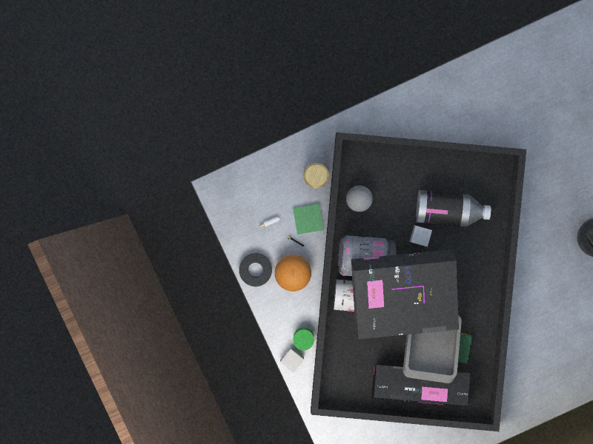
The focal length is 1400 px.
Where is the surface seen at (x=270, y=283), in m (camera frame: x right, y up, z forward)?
(-0.057, -0.132, 3.014)

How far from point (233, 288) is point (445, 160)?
3.344 feet

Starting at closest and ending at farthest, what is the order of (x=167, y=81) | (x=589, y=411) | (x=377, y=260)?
(x=377, y=260) < (x=589, y=411) < (x=167, y=81)

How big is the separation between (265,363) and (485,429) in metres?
1.017

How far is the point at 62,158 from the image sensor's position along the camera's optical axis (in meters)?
3.821

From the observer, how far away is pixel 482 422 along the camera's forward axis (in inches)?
116.90

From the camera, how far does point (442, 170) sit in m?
3.000

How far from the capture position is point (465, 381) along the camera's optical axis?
2.947 metres

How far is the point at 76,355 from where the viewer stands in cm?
384.4

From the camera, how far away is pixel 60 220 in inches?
150.71

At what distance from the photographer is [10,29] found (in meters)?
3.807

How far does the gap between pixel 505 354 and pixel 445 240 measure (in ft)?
0.902

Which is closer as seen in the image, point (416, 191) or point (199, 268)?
point (416, 191)

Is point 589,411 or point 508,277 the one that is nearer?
point 508,277

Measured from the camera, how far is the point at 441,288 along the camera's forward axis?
9.433ft

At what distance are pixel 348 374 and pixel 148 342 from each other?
1.588 feet

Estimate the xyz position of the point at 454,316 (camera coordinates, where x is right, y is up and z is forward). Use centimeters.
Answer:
(32.8, -19.7, 290.3)

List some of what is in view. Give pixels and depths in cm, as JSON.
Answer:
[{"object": "cube", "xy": [420, 235], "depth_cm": 296.9}, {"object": "tray", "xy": [432, 355], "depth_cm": 296.0}]
